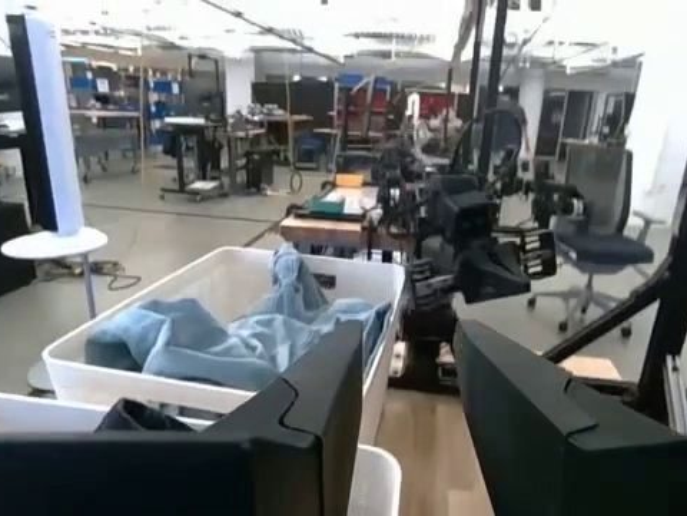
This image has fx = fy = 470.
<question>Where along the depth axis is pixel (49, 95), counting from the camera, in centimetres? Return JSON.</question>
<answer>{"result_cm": 206.7}</answer>
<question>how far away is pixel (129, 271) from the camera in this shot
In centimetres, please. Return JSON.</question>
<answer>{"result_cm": 333.5}</answer>
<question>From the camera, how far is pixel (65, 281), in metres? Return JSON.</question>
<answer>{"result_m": 3.308}</answer>
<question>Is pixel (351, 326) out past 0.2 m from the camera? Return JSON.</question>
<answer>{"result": false}</answer>
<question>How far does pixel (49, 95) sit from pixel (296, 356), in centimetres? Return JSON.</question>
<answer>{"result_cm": 214.4}</answer>
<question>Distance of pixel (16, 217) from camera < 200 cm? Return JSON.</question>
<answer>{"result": false}</answer>
